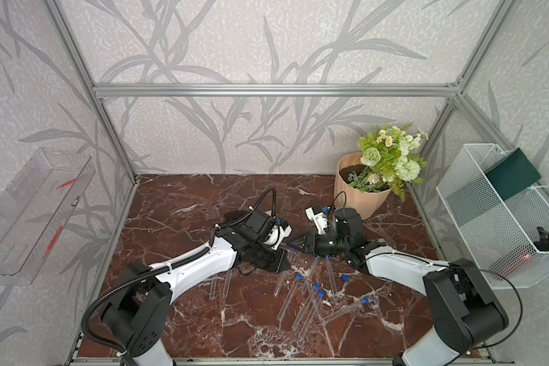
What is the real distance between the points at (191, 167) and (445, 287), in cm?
100.9
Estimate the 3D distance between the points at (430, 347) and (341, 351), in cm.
29.6
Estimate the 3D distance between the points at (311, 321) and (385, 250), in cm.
33.6
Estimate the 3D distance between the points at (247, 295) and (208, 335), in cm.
15.6
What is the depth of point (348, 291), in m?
0.915
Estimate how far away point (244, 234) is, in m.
0.692
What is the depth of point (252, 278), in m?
0.940
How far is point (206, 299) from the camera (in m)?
0.896
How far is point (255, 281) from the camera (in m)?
0.936
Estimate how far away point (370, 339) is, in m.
0.829
